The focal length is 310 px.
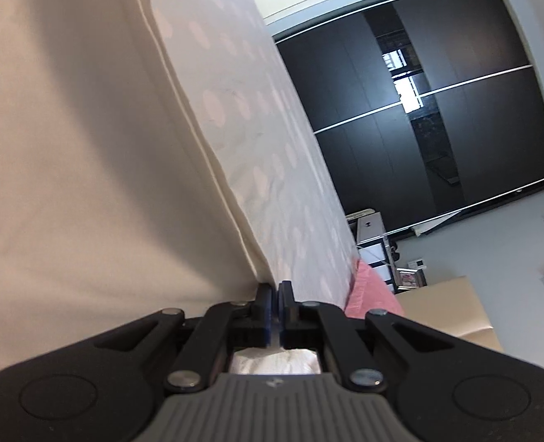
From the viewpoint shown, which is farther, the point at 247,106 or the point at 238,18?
the point at 238,18

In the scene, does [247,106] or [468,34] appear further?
[468,34]

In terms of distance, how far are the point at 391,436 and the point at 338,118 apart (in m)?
2.133

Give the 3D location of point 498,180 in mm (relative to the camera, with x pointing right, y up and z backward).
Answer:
(1655, 287, -1804)

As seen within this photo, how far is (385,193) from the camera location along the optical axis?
6.775ft

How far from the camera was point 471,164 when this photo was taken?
1.832 meters

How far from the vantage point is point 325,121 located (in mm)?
2022

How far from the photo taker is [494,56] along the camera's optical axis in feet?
5.012

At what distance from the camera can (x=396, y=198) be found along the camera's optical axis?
2056 millimetres

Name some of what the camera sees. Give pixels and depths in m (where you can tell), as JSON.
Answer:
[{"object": "pink pillow", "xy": [369, 296], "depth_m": 0.899}, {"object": "cloth", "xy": [66, 134]}]

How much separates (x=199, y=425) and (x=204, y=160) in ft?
0.444

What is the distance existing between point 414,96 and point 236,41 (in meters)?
1.557

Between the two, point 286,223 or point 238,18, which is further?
point 238,18

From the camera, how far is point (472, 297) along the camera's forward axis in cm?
114.6

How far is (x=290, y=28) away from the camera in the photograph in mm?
1835

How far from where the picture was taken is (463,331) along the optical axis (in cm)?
99.2

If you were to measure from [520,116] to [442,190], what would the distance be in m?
0.864

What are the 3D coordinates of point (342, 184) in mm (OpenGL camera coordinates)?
(489, 257, -2115)
